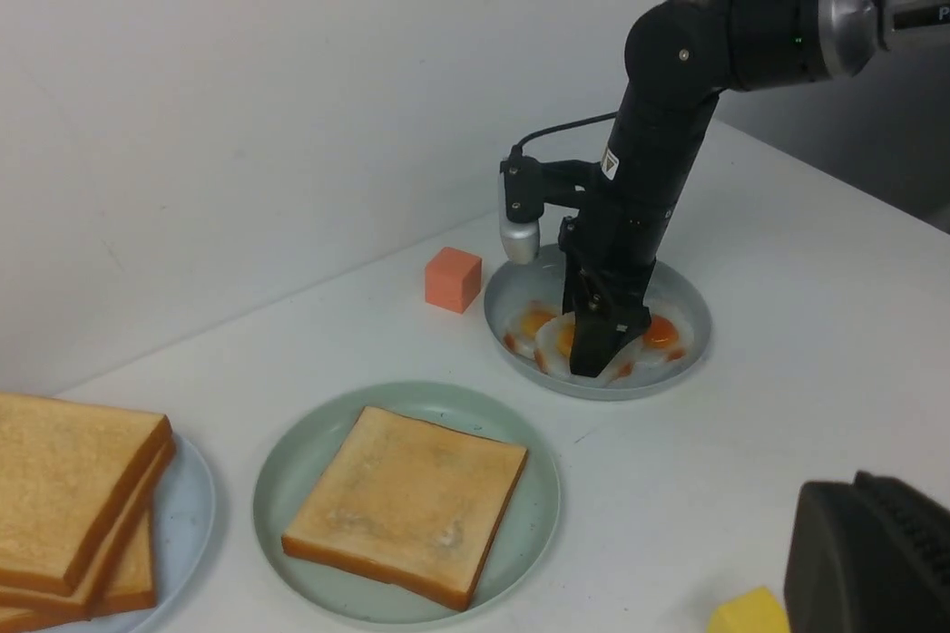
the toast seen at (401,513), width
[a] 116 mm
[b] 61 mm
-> a
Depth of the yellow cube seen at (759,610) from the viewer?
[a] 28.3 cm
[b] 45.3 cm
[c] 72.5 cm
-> b
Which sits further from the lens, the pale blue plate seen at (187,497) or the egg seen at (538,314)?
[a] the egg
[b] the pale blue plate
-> a
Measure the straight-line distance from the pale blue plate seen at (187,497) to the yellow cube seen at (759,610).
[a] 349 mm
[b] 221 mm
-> a
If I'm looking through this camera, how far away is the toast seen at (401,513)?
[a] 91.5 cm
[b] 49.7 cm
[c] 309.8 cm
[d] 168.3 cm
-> b
